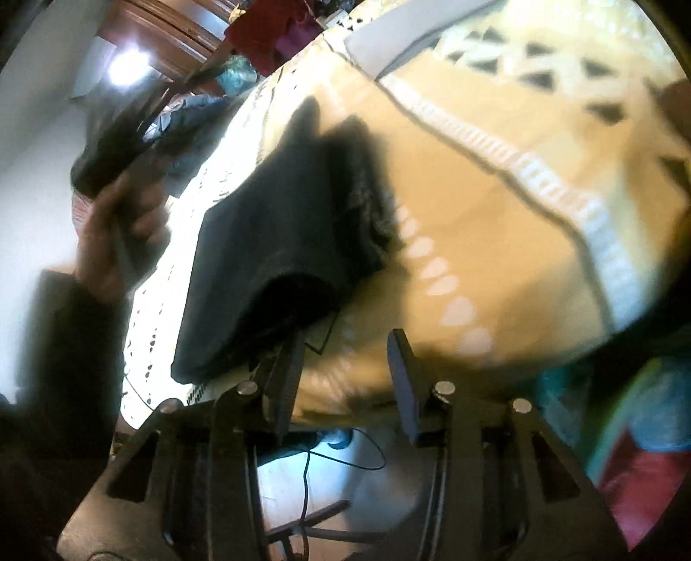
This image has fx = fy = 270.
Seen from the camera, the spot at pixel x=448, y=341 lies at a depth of 133 millimeters.
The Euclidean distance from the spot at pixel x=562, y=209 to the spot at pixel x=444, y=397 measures 124 millimeters.
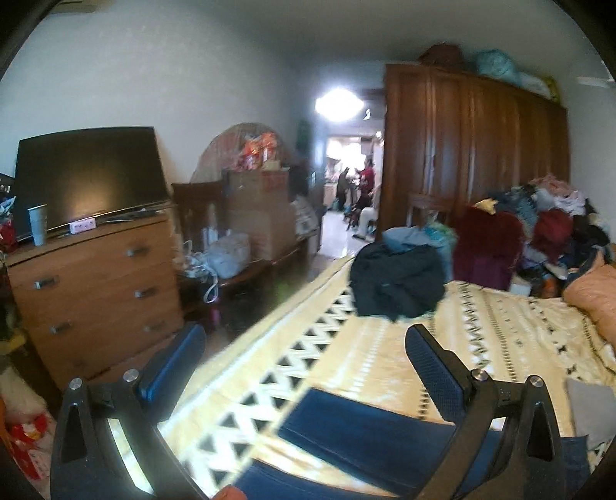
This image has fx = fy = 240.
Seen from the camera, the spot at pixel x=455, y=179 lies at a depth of 1809 millimeters.
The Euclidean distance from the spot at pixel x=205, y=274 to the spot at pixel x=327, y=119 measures 2592 millimeters.
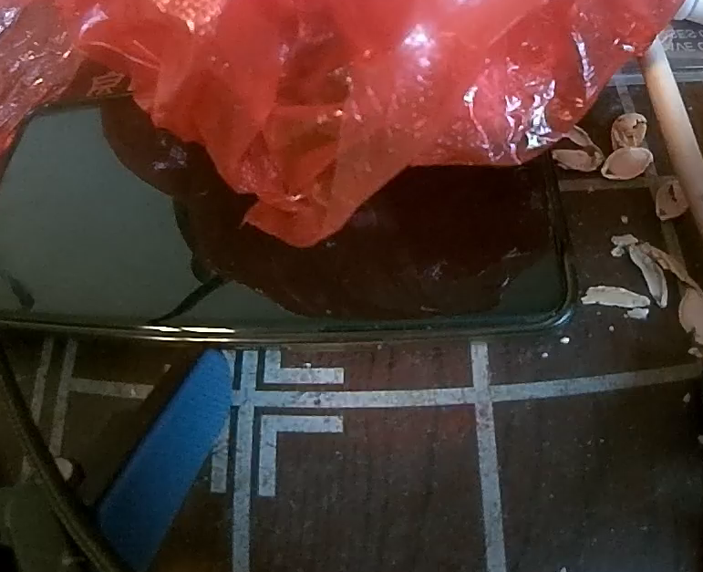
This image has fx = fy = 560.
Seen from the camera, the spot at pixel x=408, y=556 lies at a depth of 155 millimeters.
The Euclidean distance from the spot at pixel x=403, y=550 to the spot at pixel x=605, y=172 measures 160 millimeters.
